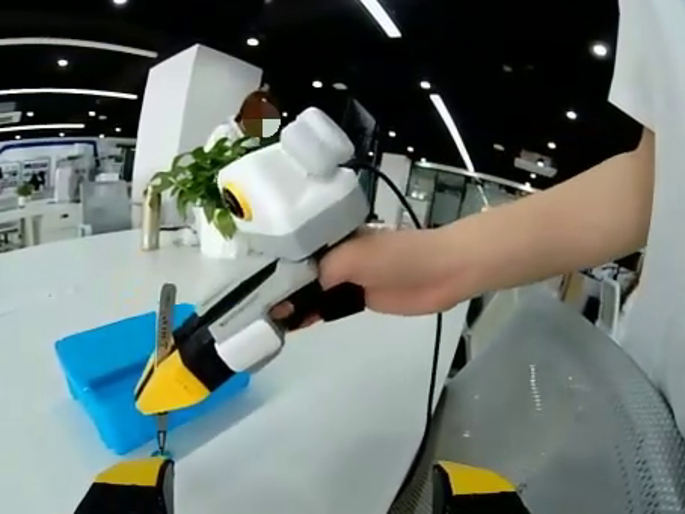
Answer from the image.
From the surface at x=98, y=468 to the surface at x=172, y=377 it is 11.5 cm.
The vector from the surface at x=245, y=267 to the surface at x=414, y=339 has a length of 43.1 cm.
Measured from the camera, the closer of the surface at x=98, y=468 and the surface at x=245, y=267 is the surface at x=98, y=468.
